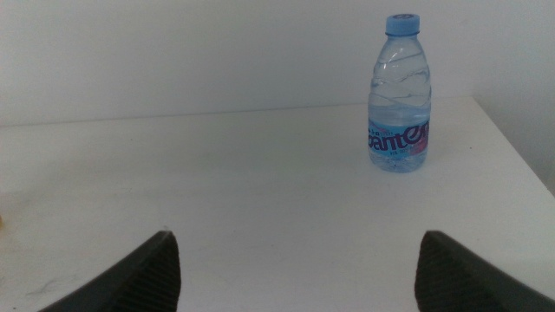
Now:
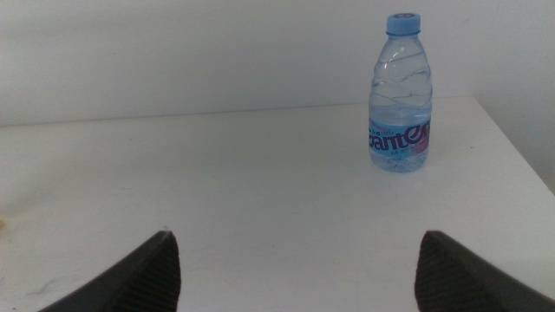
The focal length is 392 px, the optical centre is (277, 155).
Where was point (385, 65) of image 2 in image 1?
[384, 65]
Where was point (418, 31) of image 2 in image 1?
[417, 32]
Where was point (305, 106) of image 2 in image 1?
[305, 106]
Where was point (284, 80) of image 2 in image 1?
[283, 80]
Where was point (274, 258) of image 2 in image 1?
[274, 258]
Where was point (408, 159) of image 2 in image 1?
[407, 159]
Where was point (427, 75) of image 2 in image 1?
[426, 76]
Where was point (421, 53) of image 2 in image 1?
[420, 53]
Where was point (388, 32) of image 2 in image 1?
[387, 33]
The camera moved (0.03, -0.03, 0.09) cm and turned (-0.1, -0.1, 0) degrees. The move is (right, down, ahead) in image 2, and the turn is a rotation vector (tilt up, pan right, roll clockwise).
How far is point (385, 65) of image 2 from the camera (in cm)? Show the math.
Match in image 1: (384, 65)
Lens distortion: small
Corrected for the turn = (384, 65) rotated by (0.1, 0.1, 0) degrees = (385, 64)
Disparity in y = 64 − 65 = -1 px, too small to triangulate
Depth ≈ 40.0 cm
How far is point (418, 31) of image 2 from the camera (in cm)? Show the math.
Match in image 1: (417, 32)
Lens distortion: small
Corrected for the turn = (417, 32) rotated by (0.1, 0.1, 0) degrees = (418, 31)
Disparity in x = 418 − 418 = 0 px, too small to triangulate
Depth ≈ 37.4 cm
